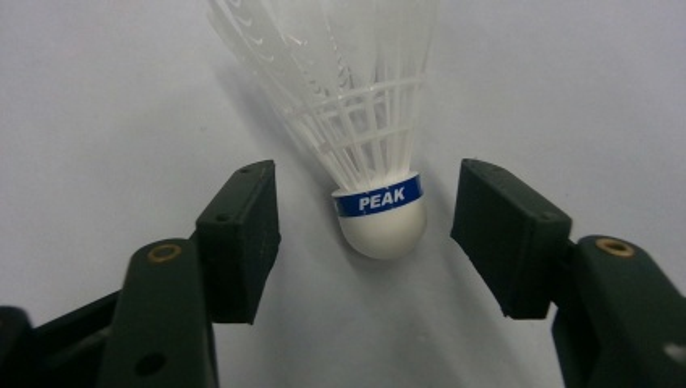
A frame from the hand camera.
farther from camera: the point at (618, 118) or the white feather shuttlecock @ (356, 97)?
The point at (618, 118).
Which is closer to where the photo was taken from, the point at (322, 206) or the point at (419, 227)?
The point at (419, 227).
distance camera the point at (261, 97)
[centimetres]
Roughly 12.4 cm.
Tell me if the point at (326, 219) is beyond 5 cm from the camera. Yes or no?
Yes.
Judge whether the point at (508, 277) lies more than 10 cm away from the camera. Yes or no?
No.
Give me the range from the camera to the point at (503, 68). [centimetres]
Roughly 12.3 cm.
